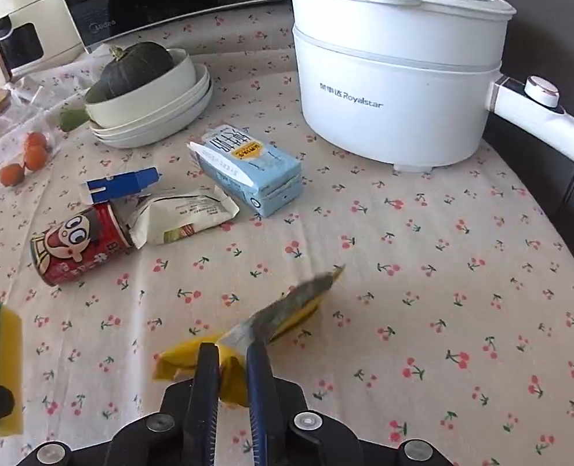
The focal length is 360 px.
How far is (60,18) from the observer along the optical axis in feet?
1.403

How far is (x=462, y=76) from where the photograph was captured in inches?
10.12

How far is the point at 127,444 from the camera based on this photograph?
5.9 centimetres

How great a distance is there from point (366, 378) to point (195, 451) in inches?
6.43

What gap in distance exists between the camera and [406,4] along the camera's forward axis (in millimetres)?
212

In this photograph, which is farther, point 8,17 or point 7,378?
point 8,17

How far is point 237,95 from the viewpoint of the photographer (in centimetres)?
46.7

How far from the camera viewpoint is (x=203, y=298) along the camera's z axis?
25.3 centimetres

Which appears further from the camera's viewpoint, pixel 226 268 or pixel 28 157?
pixel 28 157

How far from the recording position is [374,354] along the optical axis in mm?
217

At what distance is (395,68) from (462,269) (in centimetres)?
16.7

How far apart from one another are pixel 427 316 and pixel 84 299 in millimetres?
278

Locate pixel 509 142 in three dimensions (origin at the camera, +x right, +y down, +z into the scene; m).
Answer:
(0.322, -0.133, 0.430)

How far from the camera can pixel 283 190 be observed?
0.989 ft

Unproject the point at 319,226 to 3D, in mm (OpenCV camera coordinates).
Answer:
(27, -6, 298)

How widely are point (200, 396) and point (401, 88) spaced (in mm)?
277

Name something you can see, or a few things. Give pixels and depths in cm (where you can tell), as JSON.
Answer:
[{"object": "cherry-print tablecloth", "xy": [462, 290], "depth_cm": 24.6}, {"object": "yellow snack wrapper", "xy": [272, 323]}]

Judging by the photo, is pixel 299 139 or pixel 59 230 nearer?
pixel 59 230
